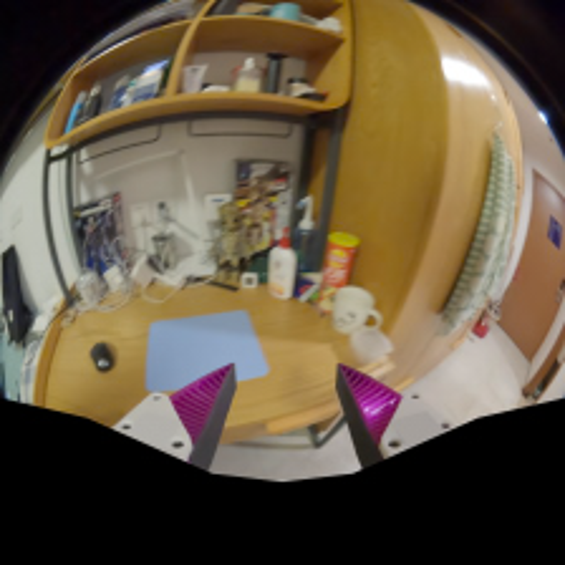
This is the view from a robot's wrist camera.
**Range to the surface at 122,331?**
That's 18.2 inches.

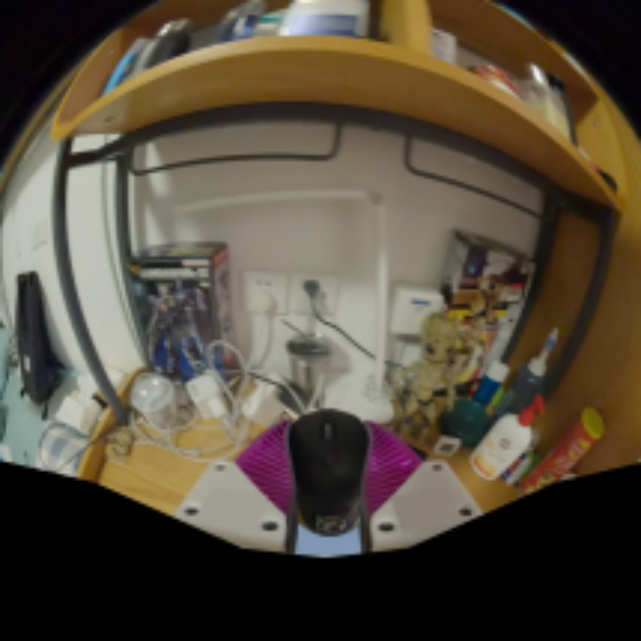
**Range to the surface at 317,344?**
That's 19.9 inches.

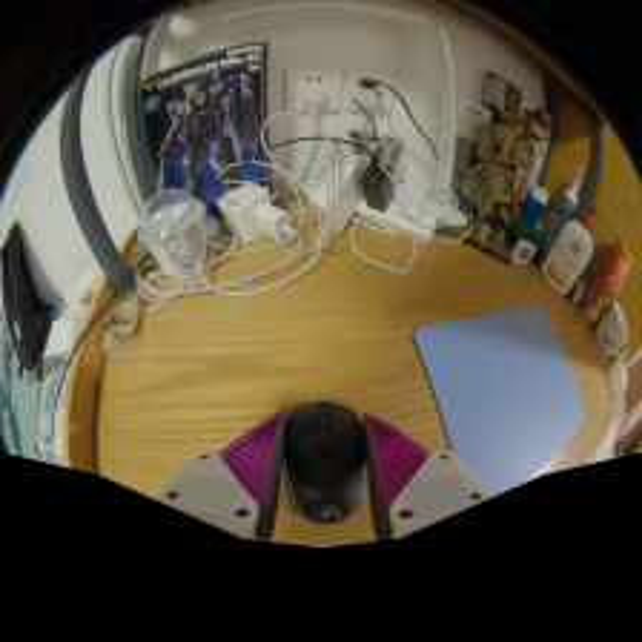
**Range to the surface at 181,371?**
That's 8.8 inches.

